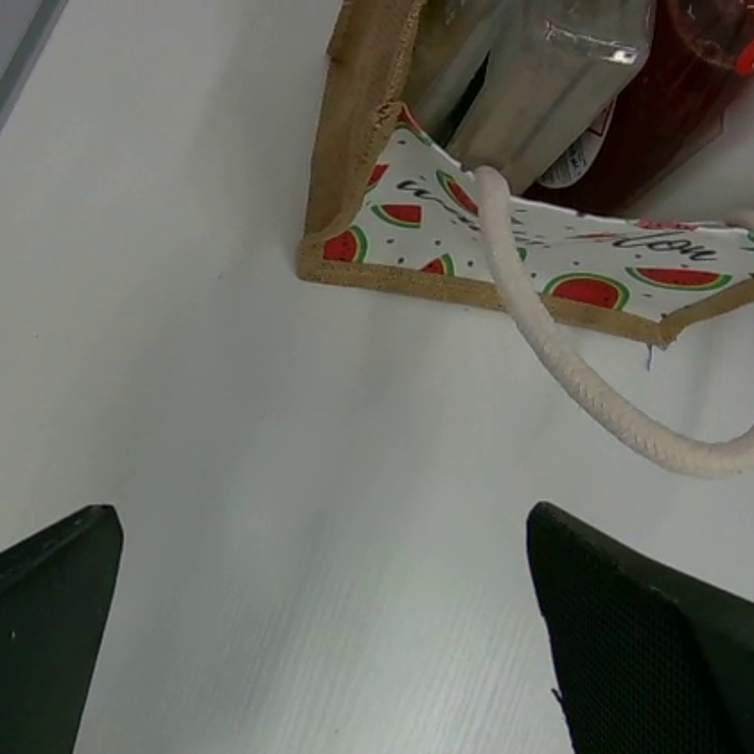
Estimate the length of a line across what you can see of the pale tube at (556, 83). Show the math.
True size ≈ 5.1 cm
Opposite edges: (490, 54), (610, 107)
Apparent size = sqrt((610 - 490)^2 + (107 - 54)^2) = 131 px
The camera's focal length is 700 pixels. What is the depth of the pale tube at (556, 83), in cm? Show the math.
Distance = focal length * true size / apparent size = 700 * 5.1 / 131 = 27.3 cm
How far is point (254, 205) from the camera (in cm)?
38.3
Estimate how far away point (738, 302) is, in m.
0.344
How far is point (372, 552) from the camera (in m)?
0.367
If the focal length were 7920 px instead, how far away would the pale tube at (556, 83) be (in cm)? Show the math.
Distance = focal length * true size / apparent size = 7920 * 5.1 / 131 = 308.3 cm
